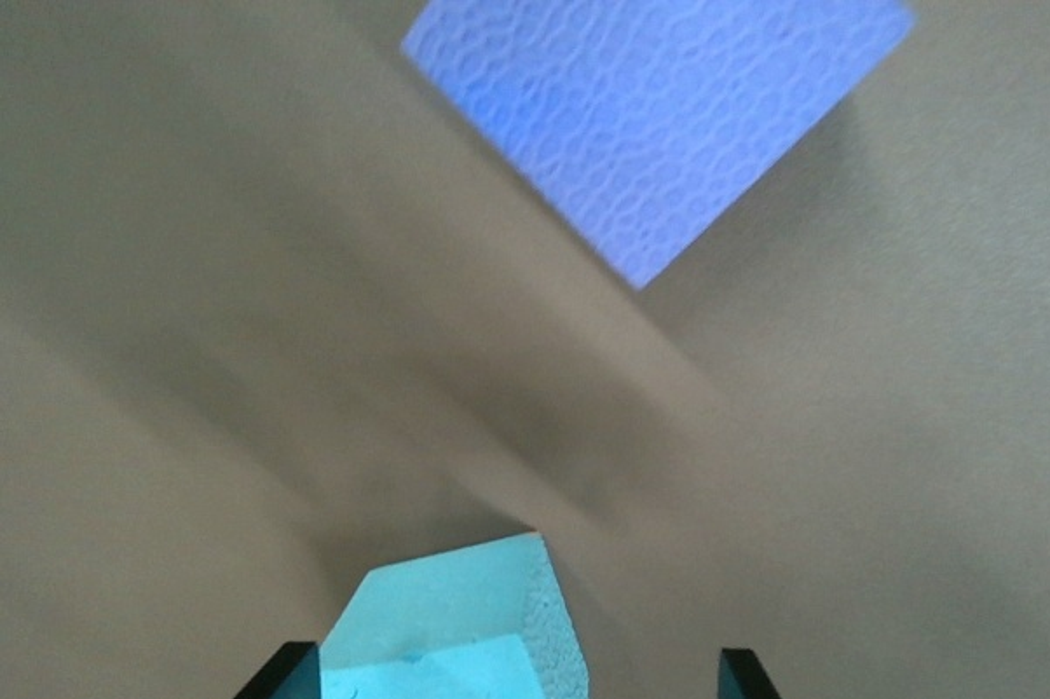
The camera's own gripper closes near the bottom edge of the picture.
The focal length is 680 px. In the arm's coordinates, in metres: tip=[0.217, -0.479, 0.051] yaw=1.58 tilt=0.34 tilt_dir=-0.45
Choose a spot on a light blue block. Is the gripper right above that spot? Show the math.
Light blue block: at (456, 698)
Where the gripper would land: (522, 677)
Error right in the image ≈ -0.017 m
Error up in the image ≈ -0.006 m
Image right, in the arm's axes = (cos(yaw), sin(yaw)) = (cos(1.58), sin(1.58)) = (-0.009, 1.000)
Image up, in the arm's axes = (-sin(yaw), cos(yaw)) = (-1.000, -0.009)
Move = error right × image right + error up × image up = -0.017 × (-0.009, 1.000) + (-0.006) × (-1.000, -0.009) = (0.006, -0.017) m
New position = tip + move = (0.217, -0.479) + (0.006, -0.017) = (0.223, -0.496) m
Distance to move = √(0.006² + (-0.017)²) = 0.018 m
Lined up (within 0.02 m)? 0.018 < 0.02, so yes
